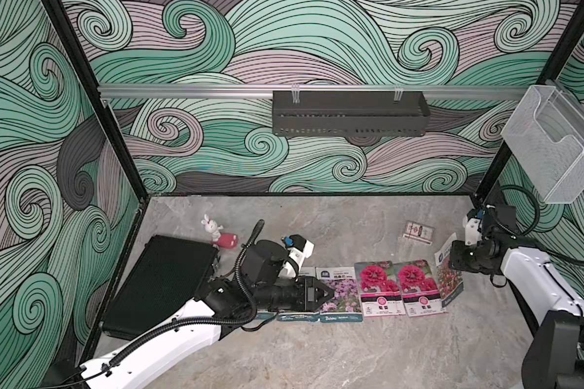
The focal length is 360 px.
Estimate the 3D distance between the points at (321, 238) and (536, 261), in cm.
62.2
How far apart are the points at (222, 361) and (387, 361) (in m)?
0.404
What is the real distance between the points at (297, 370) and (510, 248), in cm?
53.6
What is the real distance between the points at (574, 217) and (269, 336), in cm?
80.8
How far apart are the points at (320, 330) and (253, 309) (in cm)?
40.4
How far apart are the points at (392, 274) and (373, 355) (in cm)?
24.2
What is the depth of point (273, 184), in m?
1.253
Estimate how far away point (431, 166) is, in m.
1.203
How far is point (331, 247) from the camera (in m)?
1.097
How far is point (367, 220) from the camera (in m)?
1.164
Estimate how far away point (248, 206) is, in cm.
120.7
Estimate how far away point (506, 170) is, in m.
1.146
